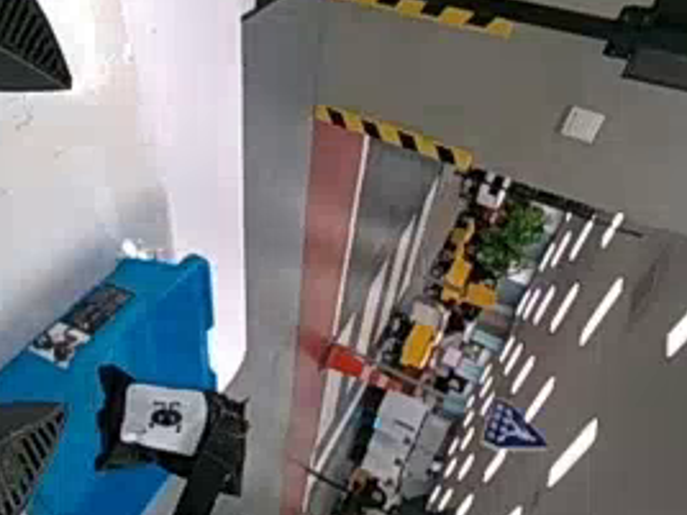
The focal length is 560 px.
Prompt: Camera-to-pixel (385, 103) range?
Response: 260 cm.

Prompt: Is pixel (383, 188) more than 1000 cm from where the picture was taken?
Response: no

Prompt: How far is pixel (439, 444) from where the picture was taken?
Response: Depth: 894 cm.

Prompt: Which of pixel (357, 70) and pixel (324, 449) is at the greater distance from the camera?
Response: Pixel (324, 449) is more distant.

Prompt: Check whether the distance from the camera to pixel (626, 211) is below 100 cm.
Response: no

